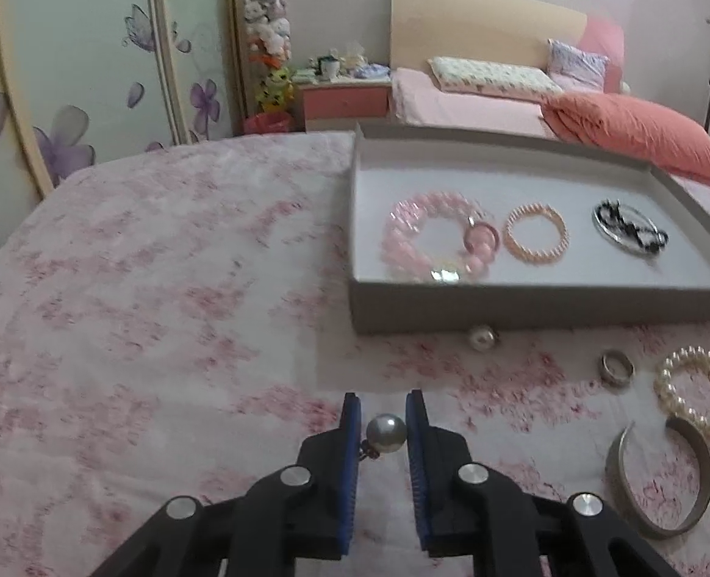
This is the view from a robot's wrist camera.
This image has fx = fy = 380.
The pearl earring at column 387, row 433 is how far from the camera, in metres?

0.112 metres

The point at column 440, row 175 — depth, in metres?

0.302 metres

